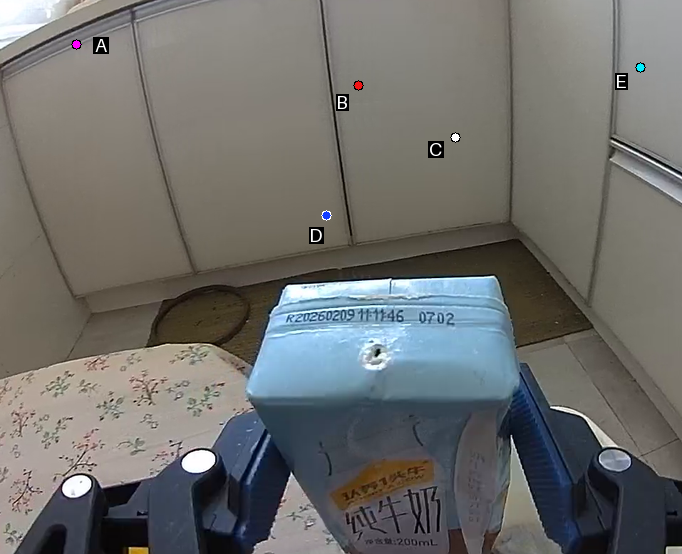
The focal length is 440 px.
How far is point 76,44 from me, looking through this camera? 75.7 cm
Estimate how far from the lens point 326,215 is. 103.0 cm
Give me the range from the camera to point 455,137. 94.3 cm
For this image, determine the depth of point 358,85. 87.2 cm
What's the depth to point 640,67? 44.7 cm
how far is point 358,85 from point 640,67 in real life 57.4 cm
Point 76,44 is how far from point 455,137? 91.2 cm
